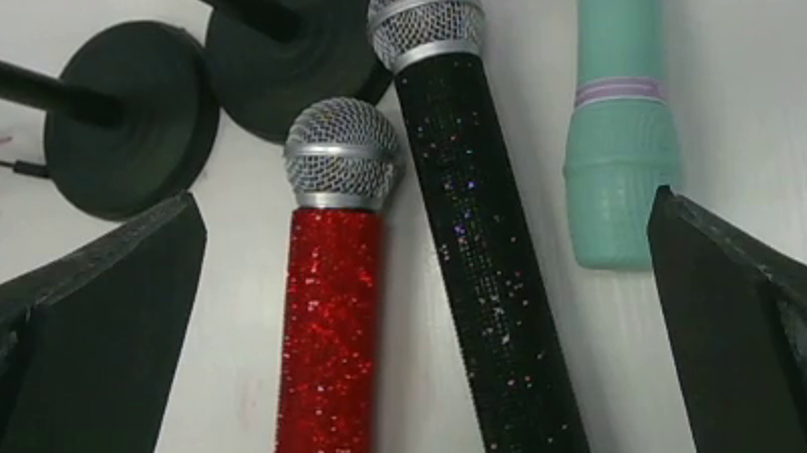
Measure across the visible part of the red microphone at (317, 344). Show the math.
Real size ~ 3.8 cm
Opposite edges: (281, 343), (374, 348)
Size in the image = sqrt((374 - 281)**2 + (348 - 343)**2) = 93 px
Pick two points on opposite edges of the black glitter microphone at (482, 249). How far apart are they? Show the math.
Real size ~ 3.7 cm
Opposite edges: (439, 261), (529, 238)
Size in the image = sqrt((529 - 439)**2 + (261 - 238)**2) = 93 px
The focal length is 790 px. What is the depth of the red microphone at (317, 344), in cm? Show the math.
Distance = focal length * real size / size in the image = 790 * 3.8 / 93 = 32.3 cm
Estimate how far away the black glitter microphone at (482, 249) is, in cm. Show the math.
Distance = focal length * real size / size in the image = 790 * 3.7 / 93 = 31.4 cm
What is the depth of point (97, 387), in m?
0.105
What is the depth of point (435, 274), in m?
0.349
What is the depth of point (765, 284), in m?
0.098
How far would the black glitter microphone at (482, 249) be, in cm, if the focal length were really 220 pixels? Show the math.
Distance = focal length * real size / size in the image = 220 * 3.7 / 93 = 8.8 cm
